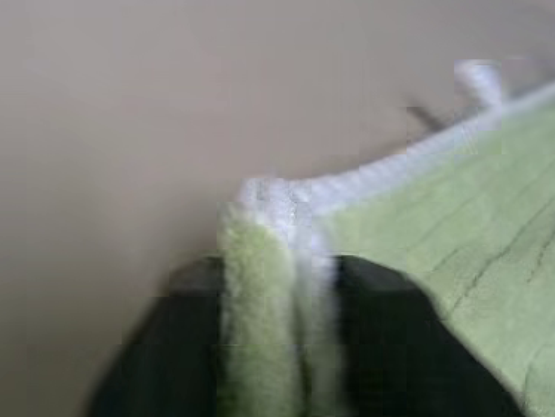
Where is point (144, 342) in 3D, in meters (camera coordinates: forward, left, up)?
(0.069, 0.016, -0.016)

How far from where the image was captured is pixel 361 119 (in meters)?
0.246

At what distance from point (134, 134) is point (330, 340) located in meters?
0.114

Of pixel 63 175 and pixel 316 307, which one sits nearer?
pixel 316 307

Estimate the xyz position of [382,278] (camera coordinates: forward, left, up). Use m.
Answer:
(0.083, -0.014, -0.010)

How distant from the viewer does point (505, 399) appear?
6.9 centimetres

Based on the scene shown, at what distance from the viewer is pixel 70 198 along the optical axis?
0.488ft

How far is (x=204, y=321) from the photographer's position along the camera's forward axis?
7.1 cm

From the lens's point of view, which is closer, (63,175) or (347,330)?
(347,330)

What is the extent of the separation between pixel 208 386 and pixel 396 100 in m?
0.228

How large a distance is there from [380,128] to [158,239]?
125 mm

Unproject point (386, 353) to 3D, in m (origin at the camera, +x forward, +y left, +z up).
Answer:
(0.070, -0.013, -0.017)

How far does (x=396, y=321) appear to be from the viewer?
0.074 meters

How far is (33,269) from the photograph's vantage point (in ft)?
0.432

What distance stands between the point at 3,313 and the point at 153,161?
6.7 centimetres

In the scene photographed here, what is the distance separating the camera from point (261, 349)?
8.1cm

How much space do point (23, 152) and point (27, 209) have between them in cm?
1.9

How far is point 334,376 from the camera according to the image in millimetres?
80

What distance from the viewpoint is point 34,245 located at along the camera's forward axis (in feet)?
0.444

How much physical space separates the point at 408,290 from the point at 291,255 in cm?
1.8
